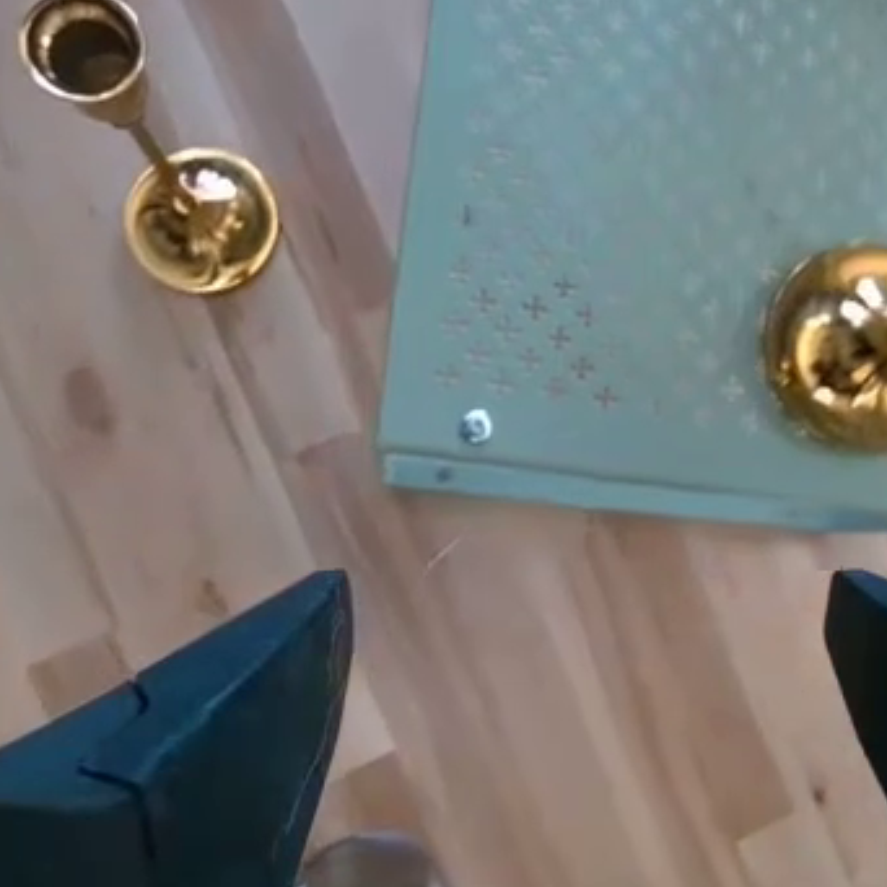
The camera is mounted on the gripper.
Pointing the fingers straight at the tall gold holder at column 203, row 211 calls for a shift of 6 inches to the left and 1 inch up.
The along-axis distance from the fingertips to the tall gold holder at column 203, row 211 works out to 11 inches.
